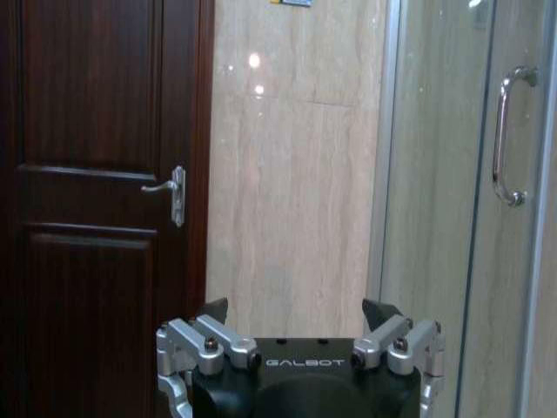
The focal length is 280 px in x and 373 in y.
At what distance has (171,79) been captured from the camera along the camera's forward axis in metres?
0.930

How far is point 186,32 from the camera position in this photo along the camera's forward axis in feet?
3.032

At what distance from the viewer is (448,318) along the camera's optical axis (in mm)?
561

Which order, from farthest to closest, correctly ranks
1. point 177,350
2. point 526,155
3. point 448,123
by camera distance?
point 448,123
point 526,155
point 177,350

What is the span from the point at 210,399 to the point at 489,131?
1.846ft

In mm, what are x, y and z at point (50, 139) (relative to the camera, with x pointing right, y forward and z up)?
(-764, 913, 178)

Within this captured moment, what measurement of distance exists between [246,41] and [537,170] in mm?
735

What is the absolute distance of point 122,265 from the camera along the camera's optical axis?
0.953 meters

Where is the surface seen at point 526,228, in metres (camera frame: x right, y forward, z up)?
(0.386, 0.443, -0.020)

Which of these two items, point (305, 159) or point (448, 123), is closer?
point (448, 123)

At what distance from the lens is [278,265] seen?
898mm

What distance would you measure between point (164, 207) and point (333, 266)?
589mm

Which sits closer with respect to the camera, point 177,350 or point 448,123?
point 177,350

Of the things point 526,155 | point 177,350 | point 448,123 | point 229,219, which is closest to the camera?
point 177,350

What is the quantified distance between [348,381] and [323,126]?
0.811 meters

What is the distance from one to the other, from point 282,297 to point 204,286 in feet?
0.803

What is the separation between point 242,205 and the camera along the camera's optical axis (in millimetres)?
876

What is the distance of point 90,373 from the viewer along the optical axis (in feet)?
3.179

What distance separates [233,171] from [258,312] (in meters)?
0.345

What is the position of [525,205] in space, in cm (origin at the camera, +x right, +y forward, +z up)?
(38.7, 44.7, 0.7)

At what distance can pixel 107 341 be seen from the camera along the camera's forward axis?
3.168ft

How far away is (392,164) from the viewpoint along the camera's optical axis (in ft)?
2.852
